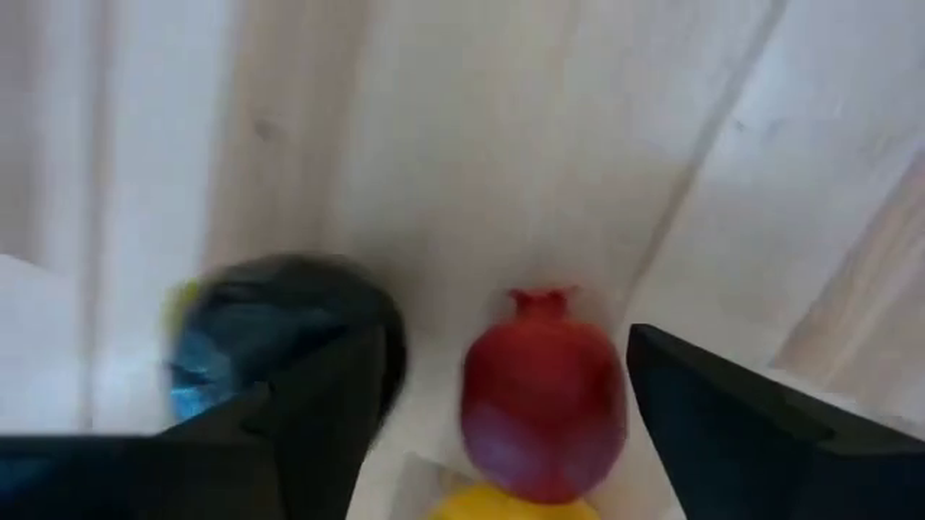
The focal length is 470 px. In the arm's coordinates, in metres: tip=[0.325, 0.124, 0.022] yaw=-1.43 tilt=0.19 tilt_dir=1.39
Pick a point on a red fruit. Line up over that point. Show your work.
Red fruit: at (544, 392)
Where the gripper would land: (510, 333)
Gap right in the image ≈ 0.009 m
Gap up in the image ≈ -0.009 m
Image right, in the arm's axes = (cos(yaw), sin(yaw)) = (cos(-1.43), sin(-1.43)) = (0.140, -0.990)
Image up, in the arm's axes = (-sin(yaw), cos(yaw)) = (0.990, 0.140)
Move = gap right × image right + gap up × image up = 0.009 × (0.140, -0.990) + (-0.009) × (0.990, 0.140) = (-0.008, -0.010) m
New position = tip + move = (0.325, 0.124) + (-0.008, -0.010) = (0.317, 0.114) m
Distance to move = √((-0.008)² + (-0.010)²) = 0.013 m
Lined up before the move (within 0.02 m)? 0.013 < 0.02, so yes
